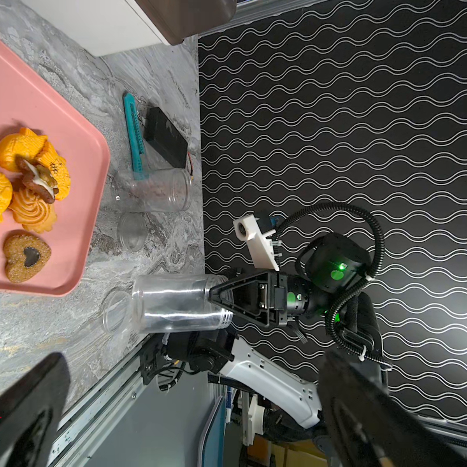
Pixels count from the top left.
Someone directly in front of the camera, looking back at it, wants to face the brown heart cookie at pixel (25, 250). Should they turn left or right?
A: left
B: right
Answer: B: right
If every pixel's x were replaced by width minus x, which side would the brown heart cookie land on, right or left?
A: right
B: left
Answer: A: right
